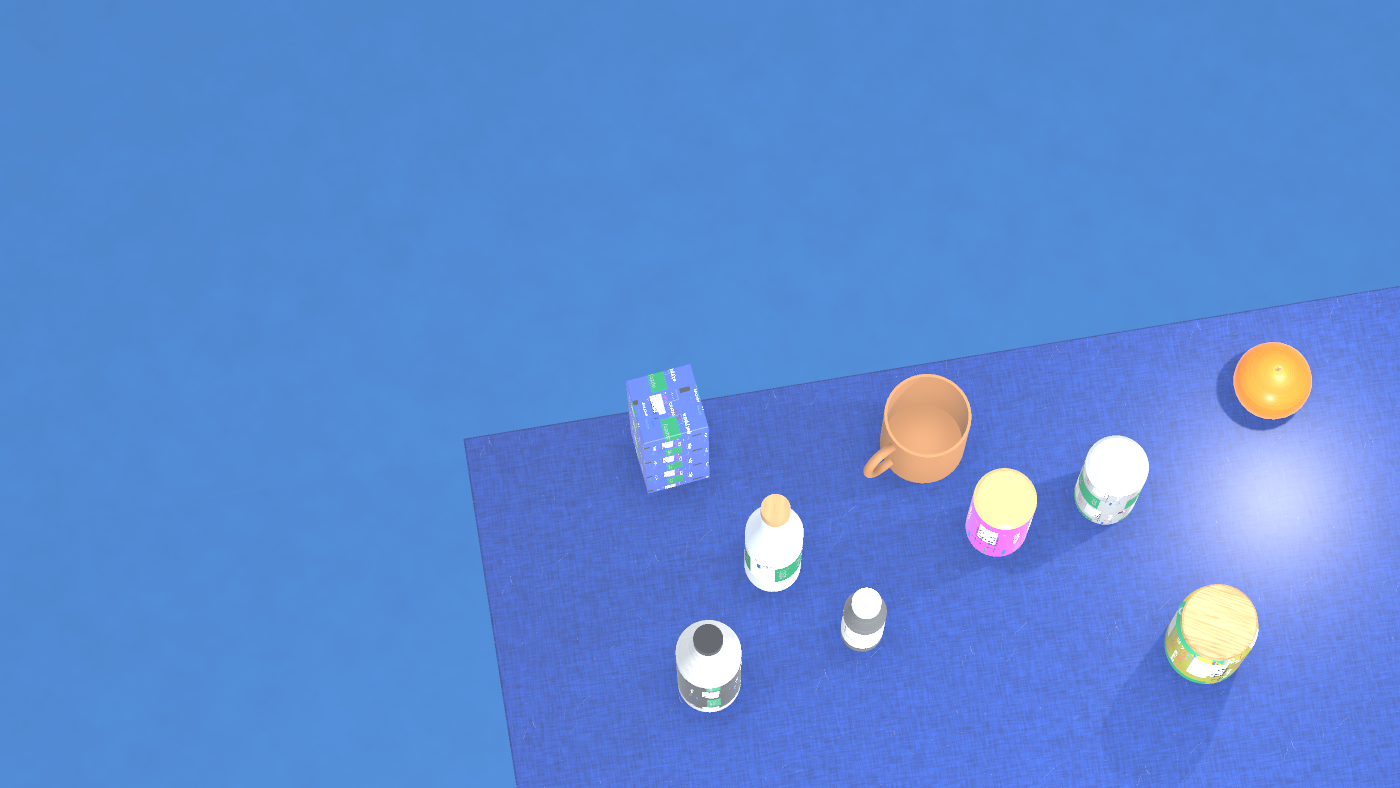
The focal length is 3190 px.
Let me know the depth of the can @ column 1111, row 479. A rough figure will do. 3.3 m
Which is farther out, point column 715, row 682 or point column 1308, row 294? Point column 1308, row 294
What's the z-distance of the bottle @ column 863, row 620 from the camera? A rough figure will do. 3.3 m
